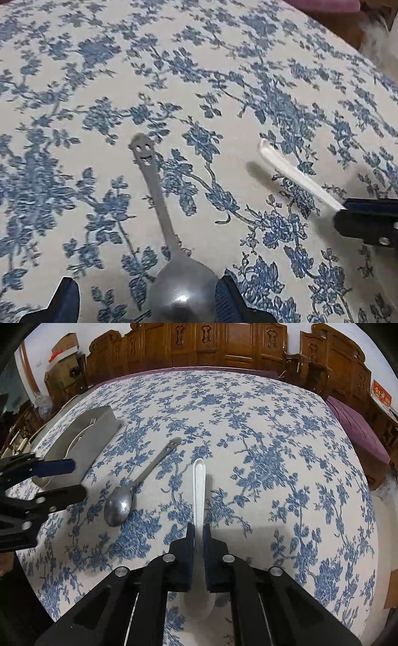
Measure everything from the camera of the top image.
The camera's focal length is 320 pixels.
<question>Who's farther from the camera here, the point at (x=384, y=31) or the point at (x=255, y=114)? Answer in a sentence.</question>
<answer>Ranking the point at (x=384, y=31) and the point at (x=255, y=114) by depth, the farther comes out as the point at (x=384, y=31).</answer>
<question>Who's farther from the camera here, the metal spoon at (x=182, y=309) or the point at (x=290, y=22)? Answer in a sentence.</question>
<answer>Ranking the metal spoon at (x=182, y=309) and the point at (x=290, y=22) by depth, the farther comes out as the point at (x=290, y=22).</answer>
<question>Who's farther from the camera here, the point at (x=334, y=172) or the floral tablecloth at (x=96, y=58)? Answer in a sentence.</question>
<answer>Ranking the point at (x=334, y=172) and the floral tablecloth at (x=96, y=58) by depth, the farther comes out as the floral tablecloth at (x=96, y=58).</answer>
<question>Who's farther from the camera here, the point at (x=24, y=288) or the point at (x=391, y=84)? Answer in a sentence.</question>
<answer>Ranking the point at (x=24, y=288) and the point at (x=391, y=84) by depth, the farther comes out as the point at (x=391, y=84).</answer>
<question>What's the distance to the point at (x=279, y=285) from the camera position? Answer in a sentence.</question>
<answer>The camera is separated from the point at (x=279, y=285) by 18.6 cm.</answer>
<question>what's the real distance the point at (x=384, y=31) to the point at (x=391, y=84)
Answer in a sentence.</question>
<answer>Taking depth into account, the point at (x=384, y=31) and the point at (x=391, y=84) are 141.4 cm apart.</answer>
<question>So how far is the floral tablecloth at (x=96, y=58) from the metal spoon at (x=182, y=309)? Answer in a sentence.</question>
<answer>The 3D distance between the floral tablecloth at (x=96, y=58) and the metal spoon at (x=182, y=309) comes to 27.5 cm.</answer>
